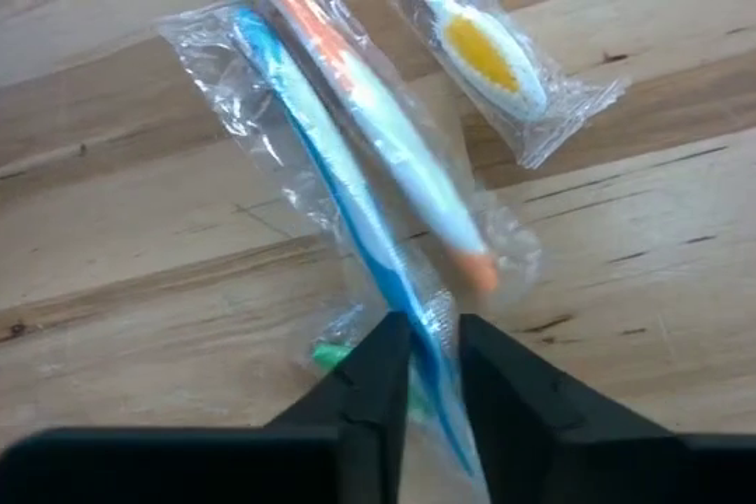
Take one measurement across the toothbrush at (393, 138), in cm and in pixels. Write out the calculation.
True span: about 1.1 cm
Endpoints: (376, 151), (413, 125)
Apparent span = sqrt((413 - 376)^2 + (151 - 125)^2) = 45 px
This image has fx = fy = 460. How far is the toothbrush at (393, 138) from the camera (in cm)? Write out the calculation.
Depth = focal length * true span / apparent span = 460 * 1.1 / 45 = 11.2 cm
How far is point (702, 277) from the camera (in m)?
0.112
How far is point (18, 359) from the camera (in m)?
0.138
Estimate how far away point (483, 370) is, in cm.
7.9
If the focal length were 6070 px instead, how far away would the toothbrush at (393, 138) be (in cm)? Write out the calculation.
Depth = focal length * true span / apparent span = 6070 * 1.1 / 45 = 148.4 cm
